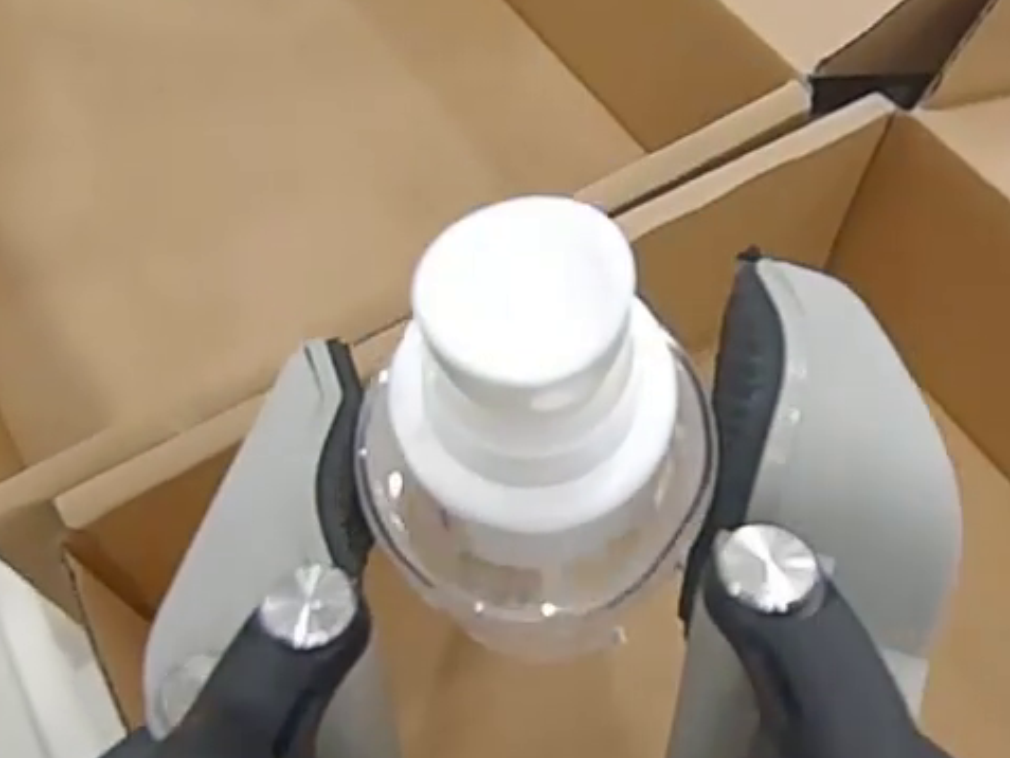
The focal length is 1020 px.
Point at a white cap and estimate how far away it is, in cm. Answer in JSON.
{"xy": [528, 384], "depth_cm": 8.6}
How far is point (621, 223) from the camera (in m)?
0.224
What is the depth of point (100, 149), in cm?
30.9
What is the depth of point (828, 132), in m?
0.240
